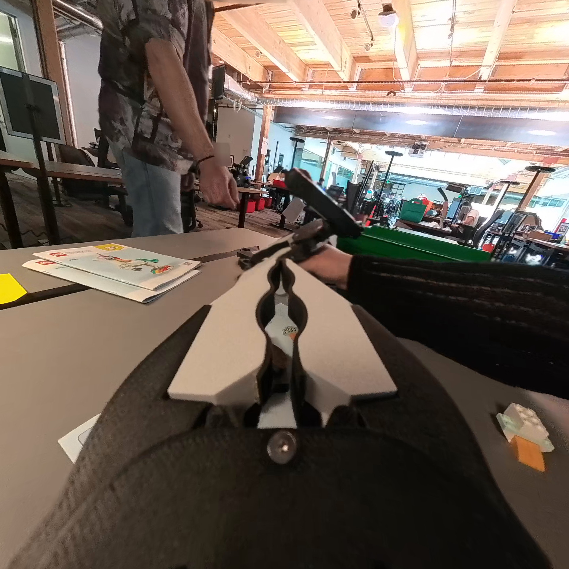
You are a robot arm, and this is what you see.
**Which is nearest the camera out of pixel (x=332, y=346) and pixel (x=63, y=189)?**
pixel (x=332, y=346)

**So how far away from us is pixel (x=399, y=155) in this picture (inches)? Round it. Leave out the unit.**
187

**what's the real distance pixel (x=310, y=318) to pixel (x=223, y=238)
Report lengths in inches. Round it. Leave out the unit.**
22

**Between pixel (x=310, y=318) and pixel (x=223, y=238), how much farther out is the latter (inches)? Round it. Leave out the unit.**
20

**Give me the range from the camera to pixel (x=480, y=64). Report lengths in inches. Round it. Leave out the unit.**
170

